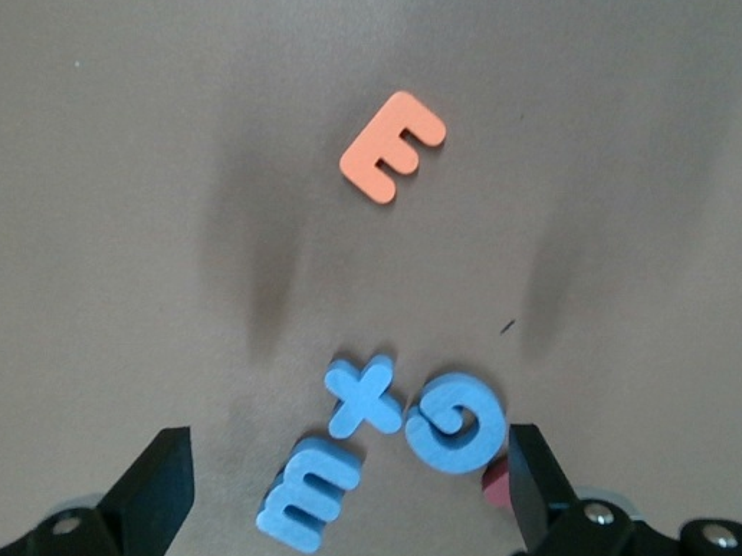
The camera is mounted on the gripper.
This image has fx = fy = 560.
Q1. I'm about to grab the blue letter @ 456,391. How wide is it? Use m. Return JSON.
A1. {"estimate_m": 0.030}

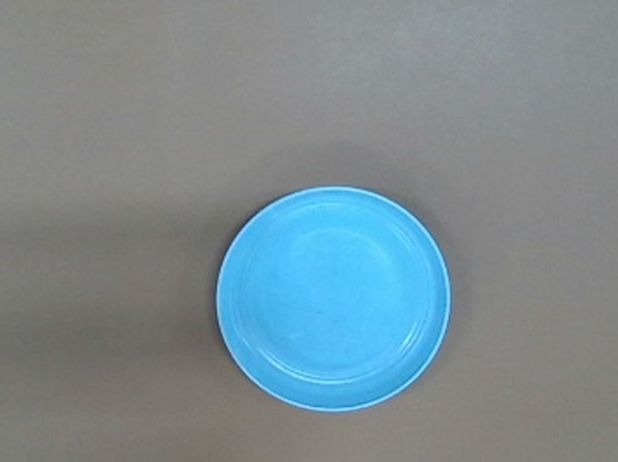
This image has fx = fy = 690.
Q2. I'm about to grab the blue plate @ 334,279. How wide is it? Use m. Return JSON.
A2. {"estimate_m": 0.195}

